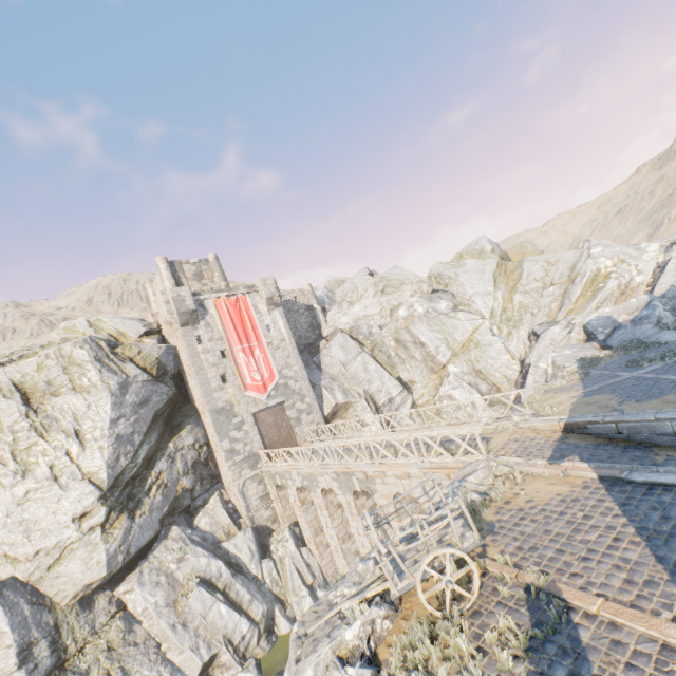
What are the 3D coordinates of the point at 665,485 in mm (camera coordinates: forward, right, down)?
(7500, 7277, 3270)

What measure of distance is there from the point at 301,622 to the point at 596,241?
1295 inches

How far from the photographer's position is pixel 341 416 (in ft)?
102

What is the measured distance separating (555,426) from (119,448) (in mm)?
22808

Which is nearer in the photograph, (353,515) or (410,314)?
(353,515)

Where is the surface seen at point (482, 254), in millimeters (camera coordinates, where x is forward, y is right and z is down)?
(35156, 14996, -8734)

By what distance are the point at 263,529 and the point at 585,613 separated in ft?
75.2

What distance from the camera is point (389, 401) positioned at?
31578 millimetres

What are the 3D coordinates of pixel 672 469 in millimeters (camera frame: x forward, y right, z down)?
(7879, 7793, 3065)

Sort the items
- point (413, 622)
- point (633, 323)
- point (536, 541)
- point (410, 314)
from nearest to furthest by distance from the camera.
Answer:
point (413, 622) → point (536, 541) → point (633, 323) → point (410, 314)

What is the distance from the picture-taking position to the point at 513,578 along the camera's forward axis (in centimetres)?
657

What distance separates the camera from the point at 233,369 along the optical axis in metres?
26.4

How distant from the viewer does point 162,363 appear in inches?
990

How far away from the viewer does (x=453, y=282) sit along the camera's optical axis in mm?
34406

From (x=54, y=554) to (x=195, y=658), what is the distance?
916cm

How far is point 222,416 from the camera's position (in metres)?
24.8

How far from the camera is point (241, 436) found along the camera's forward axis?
2516cm

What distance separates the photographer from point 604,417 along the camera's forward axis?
38.3ft

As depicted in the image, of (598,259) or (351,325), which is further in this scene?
(351,325)

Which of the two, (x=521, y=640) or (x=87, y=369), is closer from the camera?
(x=521, y=640)

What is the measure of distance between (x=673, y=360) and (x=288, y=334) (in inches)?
970

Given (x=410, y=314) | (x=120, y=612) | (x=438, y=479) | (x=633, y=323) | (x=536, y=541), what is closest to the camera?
(x=536, y=541)

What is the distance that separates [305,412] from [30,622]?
18997 mm
